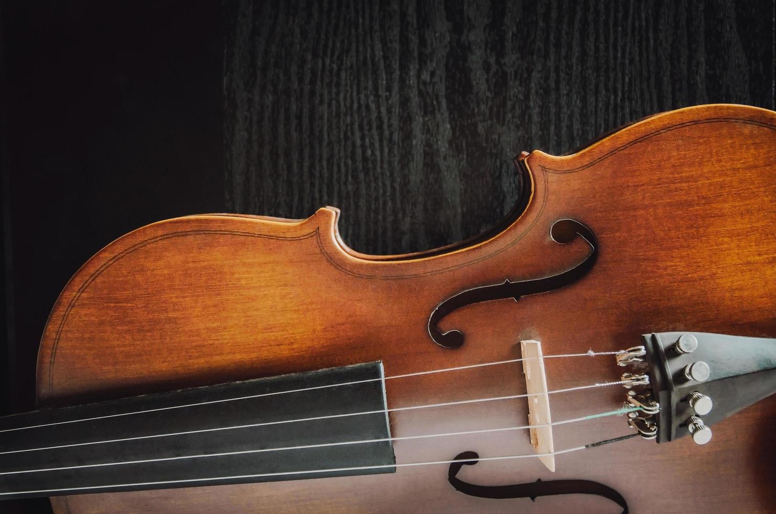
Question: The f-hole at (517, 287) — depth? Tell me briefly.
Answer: The distance from the camera to the f-hole at (517, 287) is 246 millimeters.

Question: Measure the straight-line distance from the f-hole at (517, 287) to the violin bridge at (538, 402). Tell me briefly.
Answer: From the f-hole at (517, 287) to the violin bridge at (538, 402) it is 39 millimeters.

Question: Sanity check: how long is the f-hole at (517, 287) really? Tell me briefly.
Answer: The longest visible dimension of the f-hole at (517, 287) is 65 millimeters.

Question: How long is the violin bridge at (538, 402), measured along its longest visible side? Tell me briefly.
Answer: The physical length of the violin bridge at (538, 402) comes to roughly 44 millimeters.

